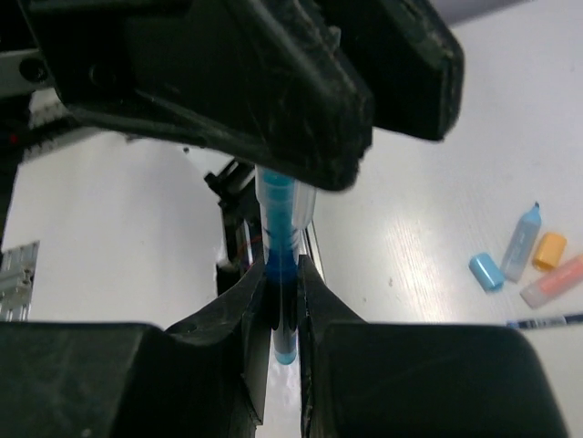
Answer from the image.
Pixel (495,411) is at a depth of 3.0 cm.
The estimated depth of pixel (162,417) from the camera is 4.1 cm.
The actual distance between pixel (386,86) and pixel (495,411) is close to 5.4 cm.
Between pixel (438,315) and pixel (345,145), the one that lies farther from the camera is pixel (438,315).
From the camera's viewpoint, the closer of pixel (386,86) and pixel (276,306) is pixel (386,86).
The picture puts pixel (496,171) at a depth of 47.8 cm.
